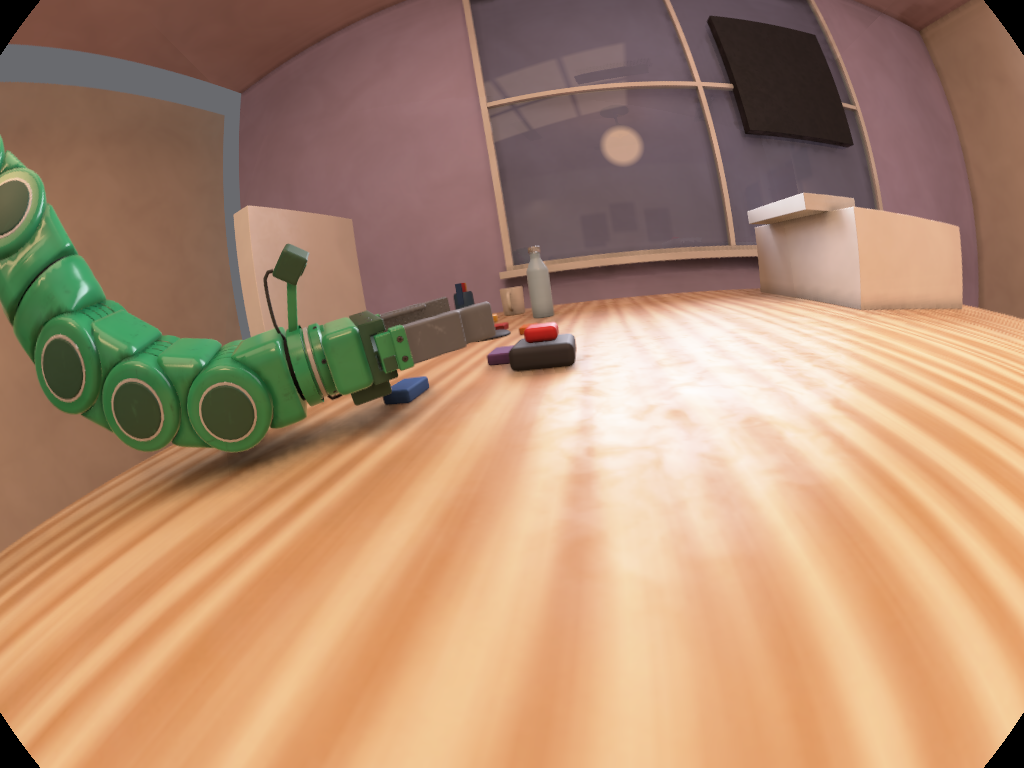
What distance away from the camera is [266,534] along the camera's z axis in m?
0.152

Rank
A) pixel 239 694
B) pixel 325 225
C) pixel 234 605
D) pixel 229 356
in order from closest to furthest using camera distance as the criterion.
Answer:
1. pixel 239 694
2. pixel 234 605
3. pixel 229 356
4. pixel 325 225

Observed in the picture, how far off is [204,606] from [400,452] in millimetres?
162

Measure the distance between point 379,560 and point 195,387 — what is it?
0.200m

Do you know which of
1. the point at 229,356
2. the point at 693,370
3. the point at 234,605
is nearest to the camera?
the point at 234,605

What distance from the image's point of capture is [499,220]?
1463 millimetres

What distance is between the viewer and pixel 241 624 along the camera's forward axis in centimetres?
9.2

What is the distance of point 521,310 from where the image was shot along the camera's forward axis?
116.8 cm

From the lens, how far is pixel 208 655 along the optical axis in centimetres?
7.3

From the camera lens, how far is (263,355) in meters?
0.228

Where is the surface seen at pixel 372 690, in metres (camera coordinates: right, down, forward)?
(-0.040, 0.087, 0.073)

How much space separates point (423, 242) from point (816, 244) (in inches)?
61.78

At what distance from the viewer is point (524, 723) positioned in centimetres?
6.3

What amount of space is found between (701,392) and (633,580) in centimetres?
19.6

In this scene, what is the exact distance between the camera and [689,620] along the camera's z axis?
8.4 centimetres

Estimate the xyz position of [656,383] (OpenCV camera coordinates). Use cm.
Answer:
(12.4, 0.0, 29.9)

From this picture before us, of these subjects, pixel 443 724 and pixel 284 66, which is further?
pixel 284 66

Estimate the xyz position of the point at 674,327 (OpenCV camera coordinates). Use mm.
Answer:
(263, -92, 550)

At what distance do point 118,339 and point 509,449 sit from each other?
1.012 feet

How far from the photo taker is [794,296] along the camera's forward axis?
795mm

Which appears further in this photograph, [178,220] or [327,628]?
[178,220]

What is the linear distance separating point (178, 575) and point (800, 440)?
0.341 meters
